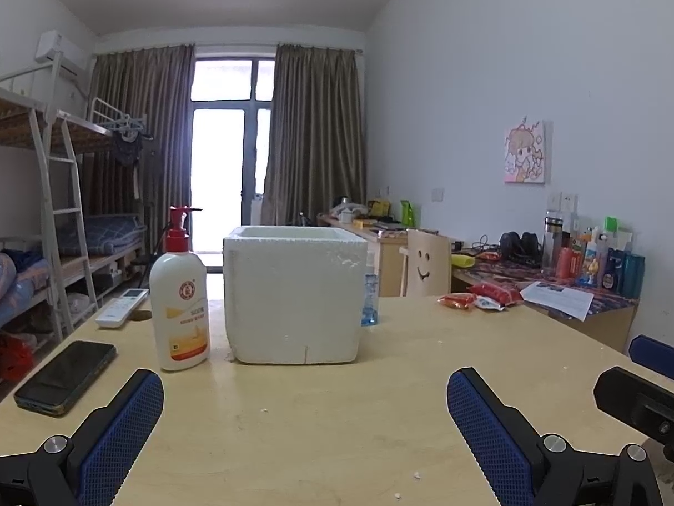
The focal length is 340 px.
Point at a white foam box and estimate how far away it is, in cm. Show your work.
Pixel: (294, 283)
Edge pixels: (225, 294), (364, 297)
Apparent span = sqrt((364 - 225)^2 + (297 - 294)^2) = 139 px
Real span: about 17.0 cm
Depth = focal length * real span / apparent span = 340 * 17.0 / 139 = 41.6 cm
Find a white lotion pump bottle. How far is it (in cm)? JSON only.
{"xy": [180, 309], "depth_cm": 38.3}
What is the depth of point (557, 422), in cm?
27.6
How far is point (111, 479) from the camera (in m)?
0.068
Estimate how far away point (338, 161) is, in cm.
378.1
